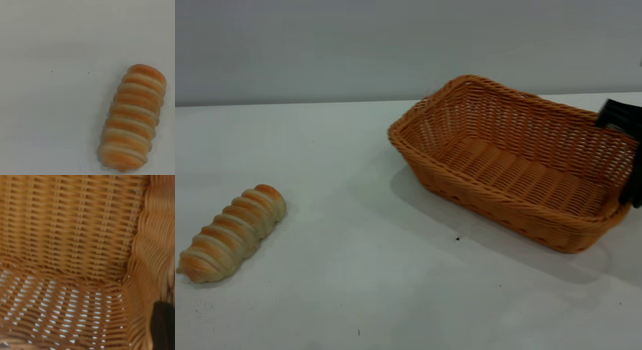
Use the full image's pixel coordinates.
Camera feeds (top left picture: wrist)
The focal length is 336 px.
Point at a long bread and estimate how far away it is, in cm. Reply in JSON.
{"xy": [133, 117], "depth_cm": 40.9}
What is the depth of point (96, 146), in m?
0.430
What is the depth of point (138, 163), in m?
0.396
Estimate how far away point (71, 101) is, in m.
0.449
